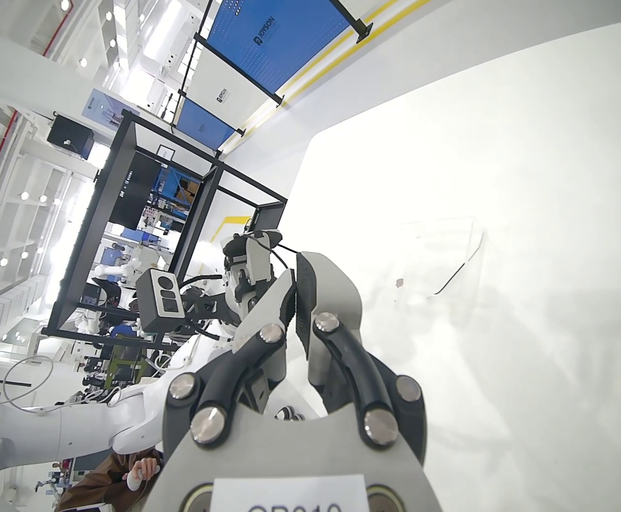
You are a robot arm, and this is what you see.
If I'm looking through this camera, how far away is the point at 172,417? Approximately 6.0 cm
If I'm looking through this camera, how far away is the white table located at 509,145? Approximately 27.1 cm
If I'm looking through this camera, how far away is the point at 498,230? Approximately 25.7 cm
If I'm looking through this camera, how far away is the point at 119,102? Approximately 268.6 cm
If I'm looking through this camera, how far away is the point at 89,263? Approximately 81.6 cm
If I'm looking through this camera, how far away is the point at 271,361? Approximately 7.8 cm
